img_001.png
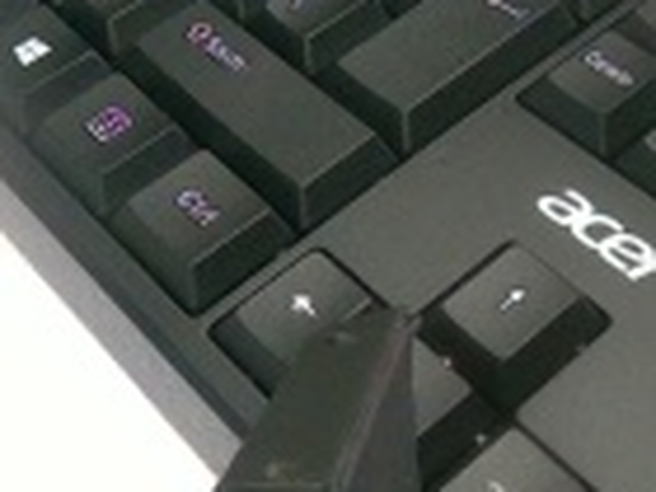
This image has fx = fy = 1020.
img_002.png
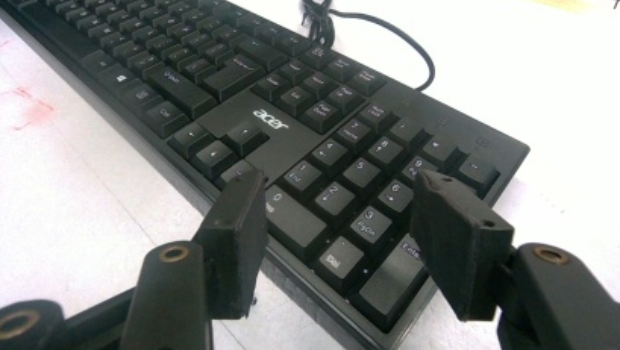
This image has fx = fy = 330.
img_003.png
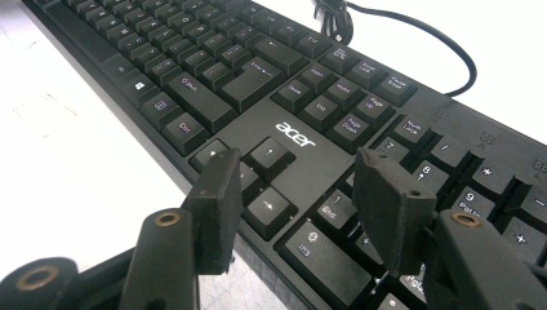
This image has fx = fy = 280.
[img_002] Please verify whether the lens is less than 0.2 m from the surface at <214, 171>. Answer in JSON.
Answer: {"value": true}
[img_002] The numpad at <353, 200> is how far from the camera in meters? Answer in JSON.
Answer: {"value_m": 0.143}
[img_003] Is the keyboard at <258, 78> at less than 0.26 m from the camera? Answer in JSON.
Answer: {"value": true}
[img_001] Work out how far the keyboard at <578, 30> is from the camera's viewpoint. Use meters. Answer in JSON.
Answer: {"value_m": 0.160}
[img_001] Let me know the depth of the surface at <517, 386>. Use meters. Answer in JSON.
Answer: {"value_m": 0.123}
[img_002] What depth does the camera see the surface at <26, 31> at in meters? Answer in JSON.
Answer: {"value_m": 0.248}
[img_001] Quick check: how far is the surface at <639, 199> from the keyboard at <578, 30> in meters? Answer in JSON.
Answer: {"value_m": 0.036}
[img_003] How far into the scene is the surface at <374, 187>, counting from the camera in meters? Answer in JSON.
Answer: {"value_m": 0.082}
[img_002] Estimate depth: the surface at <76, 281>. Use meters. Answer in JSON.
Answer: {"value_m": 0.137}
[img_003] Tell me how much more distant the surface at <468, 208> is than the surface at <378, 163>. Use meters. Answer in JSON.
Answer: {"value_m": 0.027}
